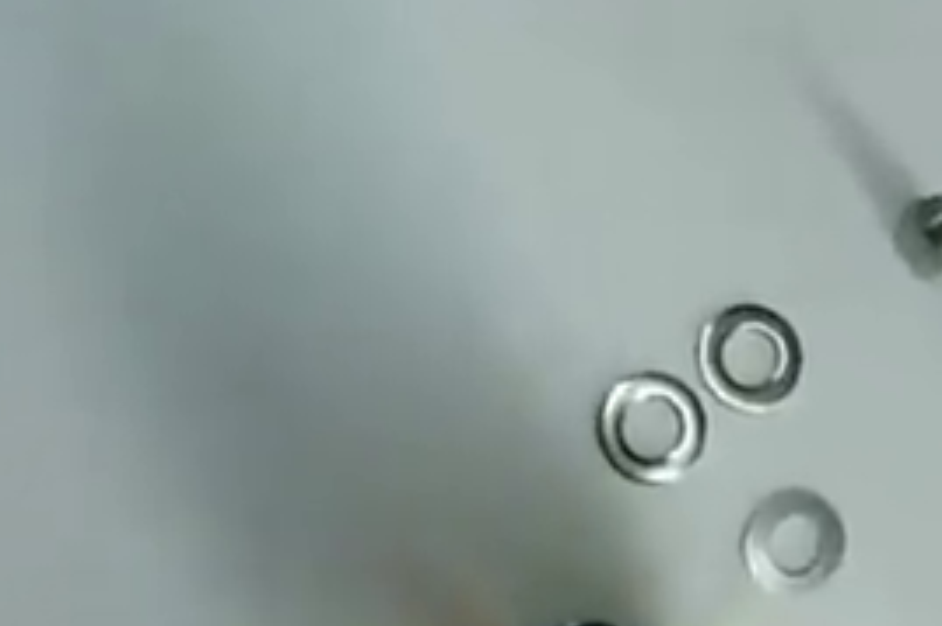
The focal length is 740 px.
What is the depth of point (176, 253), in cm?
13.1
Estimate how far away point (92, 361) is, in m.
0.13
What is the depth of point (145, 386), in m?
0.13
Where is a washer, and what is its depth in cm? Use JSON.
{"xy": [740, 319], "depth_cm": 13.1}
